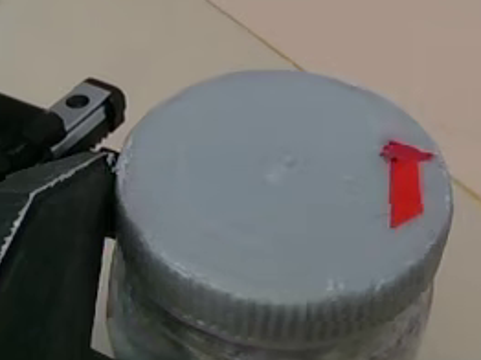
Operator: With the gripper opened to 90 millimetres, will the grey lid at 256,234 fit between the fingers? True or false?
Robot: True
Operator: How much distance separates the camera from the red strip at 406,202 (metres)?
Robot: 0.101 metres
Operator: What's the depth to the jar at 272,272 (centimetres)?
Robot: 9.1 centimetres
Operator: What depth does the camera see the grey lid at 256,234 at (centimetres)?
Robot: 9.5 centimetres
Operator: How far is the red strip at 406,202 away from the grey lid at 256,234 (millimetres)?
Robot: 22 millimetres
